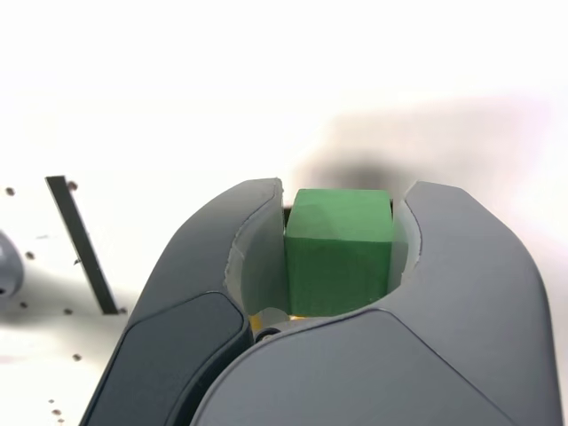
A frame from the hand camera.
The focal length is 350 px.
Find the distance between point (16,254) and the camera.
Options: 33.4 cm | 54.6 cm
33.4 cm
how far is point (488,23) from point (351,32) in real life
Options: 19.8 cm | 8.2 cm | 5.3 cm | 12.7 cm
8.2 cm
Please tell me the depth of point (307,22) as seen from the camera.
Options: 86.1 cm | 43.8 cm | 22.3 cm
22.3 cm
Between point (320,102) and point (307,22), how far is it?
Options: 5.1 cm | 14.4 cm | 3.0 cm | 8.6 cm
5.1 cm
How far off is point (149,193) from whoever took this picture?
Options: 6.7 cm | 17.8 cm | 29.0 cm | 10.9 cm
29.0 cm
